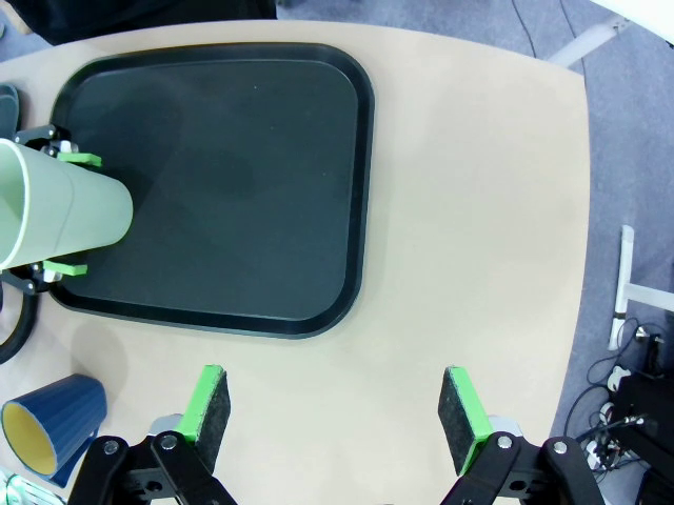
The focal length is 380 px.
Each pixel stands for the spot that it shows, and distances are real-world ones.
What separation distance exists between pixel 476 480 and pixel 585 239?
363mm

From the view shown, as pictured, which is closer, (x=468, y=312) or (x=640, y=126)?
(x=468, y=312)

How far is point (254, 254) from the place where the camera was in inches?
13.19

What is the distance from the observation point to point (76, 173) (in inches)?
9.40

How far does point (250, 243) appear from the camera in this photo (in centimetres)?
33.4

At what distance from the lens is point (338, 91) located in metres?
0.322

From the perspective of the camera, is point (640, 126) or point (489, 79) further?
point (640, 126)

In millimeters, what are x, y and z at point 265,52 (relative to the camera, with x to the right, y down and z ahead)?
(-67, -198, 314)

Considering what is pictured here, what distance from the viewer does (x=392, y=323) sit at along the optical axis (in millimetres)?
346

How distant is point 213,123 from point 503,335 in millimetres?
346

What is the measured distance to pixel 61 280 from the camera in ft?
1.101

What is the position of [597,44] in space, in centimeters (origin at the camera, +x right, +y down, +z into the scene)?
(51.2, -43.0, 52.9)

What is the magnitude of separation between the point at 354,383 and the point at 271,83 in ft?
0.960

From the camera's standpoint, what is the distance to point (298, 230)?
33.3 cm

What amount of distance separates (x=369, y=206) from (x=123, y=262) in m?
0.244

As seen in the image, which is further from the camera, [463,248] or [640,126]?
[640,126]

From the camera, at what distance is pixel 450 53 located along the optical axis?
1.059 feet

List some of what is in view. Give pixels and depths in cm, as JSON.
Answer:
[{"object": "tumbler", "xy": [58, 210], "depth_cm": 20.4}, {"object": "tray", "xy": [242, 157], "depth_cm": 32.7}]
